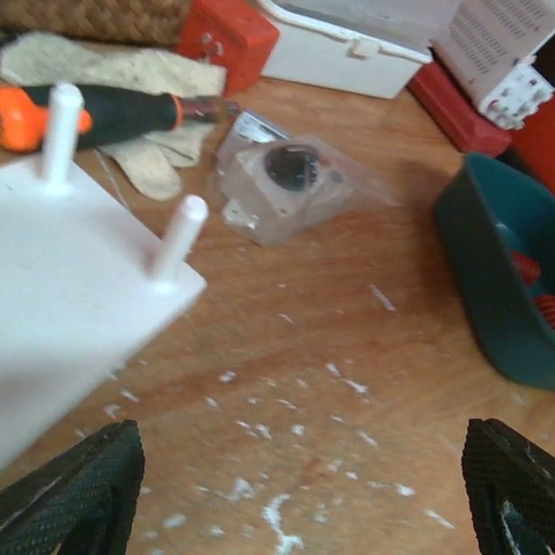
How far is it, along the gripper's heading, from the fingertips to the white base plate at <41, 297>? roughly 11.1 centimeters
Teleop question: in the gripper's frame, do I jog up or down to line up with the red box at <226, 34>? up
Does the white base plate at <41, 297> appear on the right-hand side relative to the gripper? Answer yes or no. no
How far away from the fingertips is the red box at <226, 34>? roughly 36.6 centimeters
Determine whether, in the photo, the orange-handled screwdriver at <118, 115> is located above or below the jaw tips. above
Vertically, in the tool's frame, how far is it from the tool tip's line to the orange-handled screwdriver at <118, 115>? 4.6 centimeters up
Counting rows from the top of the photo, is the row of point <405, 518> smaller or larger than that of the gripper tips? larger
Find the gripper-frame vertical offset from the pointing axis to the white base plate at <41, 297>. 2.4 centimeters down
